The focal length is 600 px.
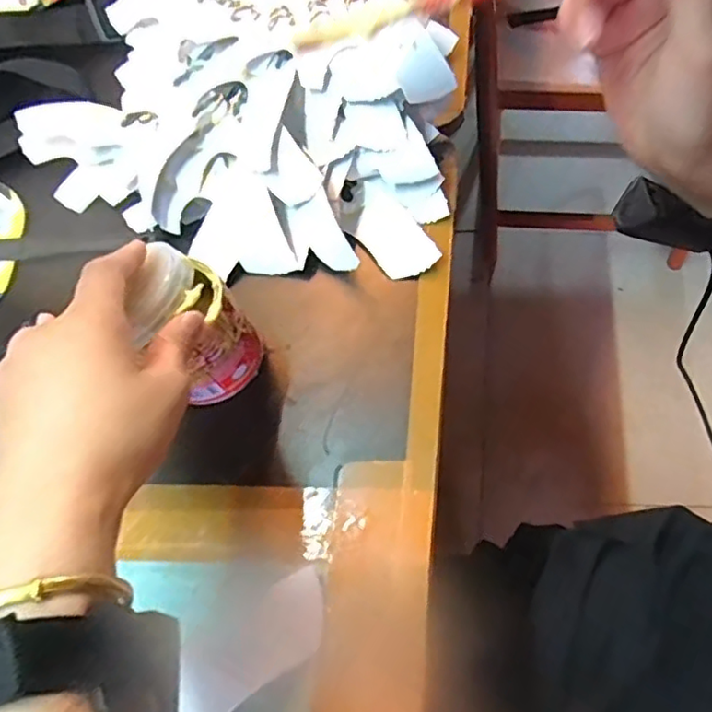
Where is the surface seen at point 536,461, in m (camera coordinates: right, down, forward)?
(0.338, 0.198, 1.097)

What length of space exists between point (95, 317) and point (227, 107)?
0.793 ft

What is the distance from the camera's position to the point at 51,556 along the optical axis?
23.0 cm

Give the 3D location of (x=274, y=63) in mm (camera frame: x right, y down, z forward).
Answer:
(-57, -217, 456)

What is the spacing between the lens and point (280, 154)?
42.3 cm

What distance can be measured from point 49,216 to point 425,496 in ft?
1.172

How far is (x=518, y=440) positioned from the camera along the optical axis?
1.111 meters

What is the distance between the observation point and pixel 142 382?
287 mm

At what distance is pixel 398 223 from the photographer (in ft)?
1.426

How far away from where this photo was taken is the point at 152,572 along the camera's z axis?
1.218 ft

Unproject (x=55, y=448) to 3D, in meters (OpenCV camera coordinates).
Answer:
(-0.107, 0.033, 0.257)

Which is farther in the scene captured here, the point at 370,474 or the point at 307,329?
the point at 307,329

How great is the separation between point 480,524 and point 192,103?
0.839 metres

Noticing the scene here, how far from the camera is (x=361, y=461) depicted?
37.1 cm

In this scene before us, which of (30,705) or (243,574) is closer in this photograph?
(30,705)

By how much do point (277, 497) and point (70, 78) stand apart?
421 millimetres

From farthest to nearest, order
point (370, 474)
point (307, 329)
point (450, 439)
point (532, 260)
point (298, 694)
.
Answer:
1. point (532, 260)
2. point (450, 439)
3. point (307, 329)
4. point (370, 474)
5. point (298, 694)

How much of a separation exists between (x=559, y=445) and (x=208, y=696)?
88.9 cm

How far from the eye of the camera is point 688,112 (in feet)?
0.726

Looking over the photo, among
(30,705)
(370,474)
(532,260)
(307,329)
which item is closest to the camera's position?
(30,705)

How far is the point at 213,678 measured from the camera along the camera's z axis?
0.333 m

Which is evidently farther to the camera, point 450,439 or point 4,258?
point 450,439

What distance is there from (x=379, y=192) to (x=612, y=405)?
32.85 inches
